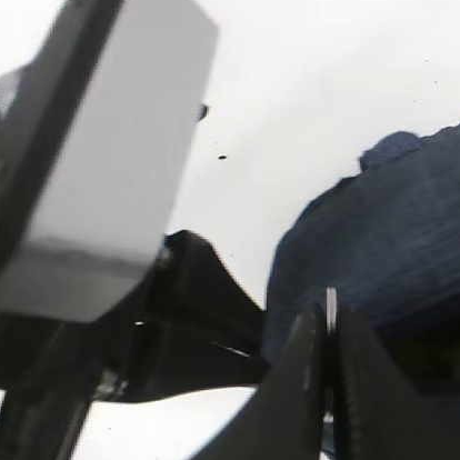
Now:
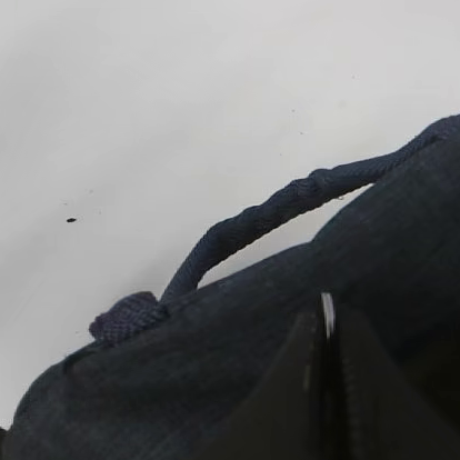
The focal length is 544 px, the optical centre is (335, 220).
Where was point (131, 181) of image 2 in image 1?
[281, 139]
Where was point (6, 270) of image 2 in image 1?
[176, 214]
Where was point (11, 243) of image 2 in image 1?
[179, 191]
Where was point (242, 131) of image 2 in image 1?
[383, 94]
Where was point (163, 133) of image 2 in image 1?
[308, 96]
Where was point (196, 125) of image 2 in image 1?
[338, 88]
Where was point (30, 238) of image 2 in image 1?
[195, 187]
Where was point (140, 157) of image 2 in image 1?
[288, 117]
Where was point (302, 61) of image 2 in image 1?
[440, 28]
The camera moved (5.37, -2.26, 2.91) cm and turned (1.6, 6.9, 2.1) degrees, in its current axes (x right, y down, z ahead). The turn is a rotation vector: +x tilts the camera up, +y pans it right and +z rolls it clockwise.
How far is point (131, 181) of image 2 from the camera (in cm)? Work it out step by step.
In image 1: (281, 139)
Lens distortion: small
Without the rotation = (281, 139) rotated by (-1.6, -6.9, -2.1) degrees = (211, 156)
Parallax in x = 211 - 131 = 80 px
Pixels from centre = 211 - 335 = -124 px
Depth = (focal length * move right - pixels from centre * move ahead) / parallax = (544 * 5.37 - (-124) * 2.91) / 80 = (2921.28 - (-360.84)) / 80 = 3282.12 / 80 = 41.0 cm
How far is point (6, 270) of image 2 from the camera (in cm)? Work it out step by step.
In image 1: (176, 214)
Lens distortion: small
Without the rotation = (176, 214) rotated by (-1.6, -6.9, -2.1) degrees = (102, 237)
Parallax in x = 102 - 6 = 96 px
Pixels from centre = 102 - 335 = -233 px
Depth = (focal length * move right - pixels from centre * move ahead) / parallax = (544 * 5.37 - (-233) * 2.91) / 96 = (2921.28 - (-678.03)) / 96 = 3599.31 / 96 = 37.5 cm
